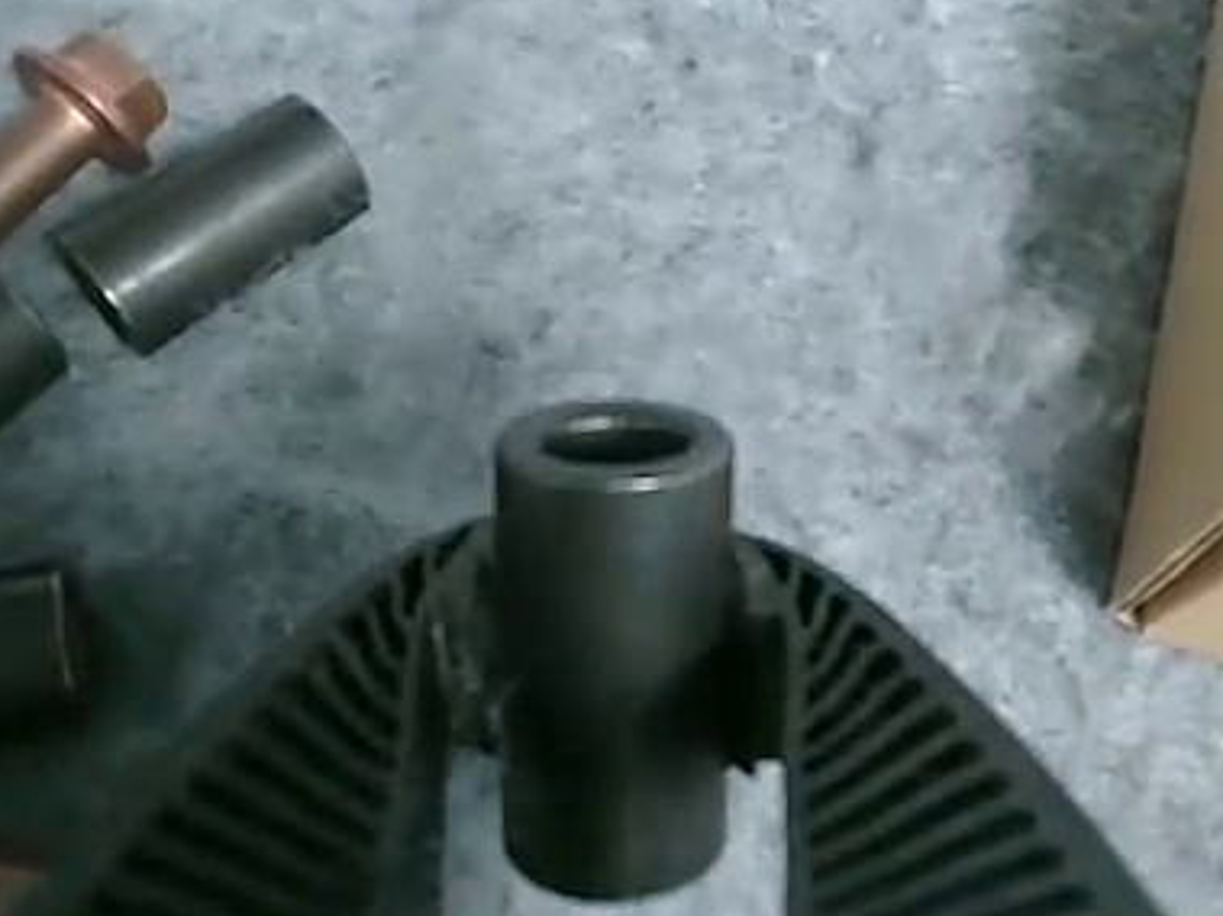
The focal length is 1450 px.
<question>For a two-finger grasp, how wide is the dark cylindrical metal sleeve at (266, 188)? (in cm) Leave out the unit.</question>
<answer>1.7</answer>
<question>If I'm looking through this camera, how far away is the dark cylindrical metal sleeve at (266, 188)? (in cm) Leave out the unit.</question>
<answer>17.4</answer>
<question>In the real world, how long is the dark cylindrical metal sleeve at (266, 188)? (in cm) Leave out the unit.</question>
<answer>3.4</answer>
